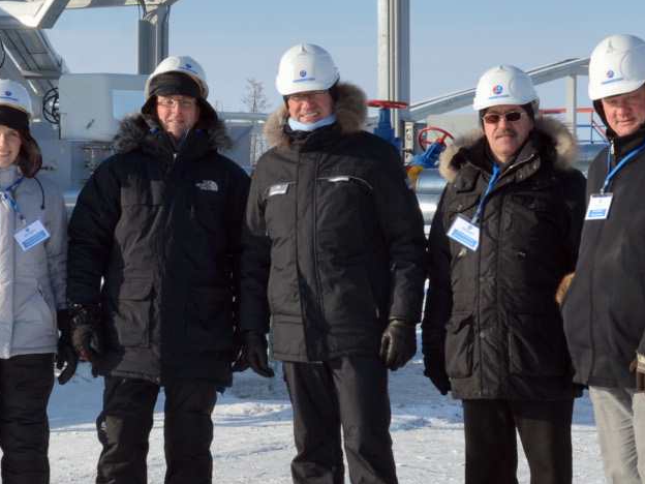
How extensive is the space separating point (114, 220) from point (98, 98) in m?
13.3

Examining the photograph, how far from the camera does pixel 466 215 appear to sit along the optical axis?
226 inches

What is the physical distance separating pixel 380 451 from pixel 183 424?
0.72m

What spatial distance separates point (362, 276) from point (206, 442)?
0.85 meters

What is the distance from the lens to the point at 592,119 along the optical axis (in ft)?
66.0

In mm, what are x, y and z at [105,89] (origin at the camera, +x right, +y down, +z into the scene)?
(-2462, -1732, 19027)

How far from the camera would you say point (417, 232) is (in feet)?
19.0

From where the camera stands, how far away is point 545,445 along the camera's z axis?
18.5 ft

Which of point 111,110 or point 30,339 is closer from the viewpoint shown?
point 30,339

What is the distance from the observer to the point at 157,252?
586 cm

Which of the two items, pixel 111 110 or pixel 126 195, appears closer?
pixel 126 195

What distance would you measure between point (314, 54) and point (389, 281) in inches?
33.4

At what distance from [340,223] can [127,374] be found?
3.02 feet

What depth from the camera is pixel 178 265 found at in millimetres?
5860

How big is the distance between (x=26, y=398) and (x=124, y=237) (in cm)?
67

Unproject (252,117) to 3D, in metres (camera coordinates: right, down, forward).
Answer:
(-0.96, -1.70, 23.02)

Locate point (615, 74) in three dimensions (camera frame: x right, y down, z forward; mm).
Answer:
(911, -521, 5292)

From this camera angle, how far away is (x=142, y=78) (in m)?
19.7

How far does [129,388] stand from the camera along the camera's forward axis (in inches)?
234

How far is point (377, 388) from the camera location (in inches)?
228

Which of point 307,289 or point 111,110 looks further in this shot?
point 111,110
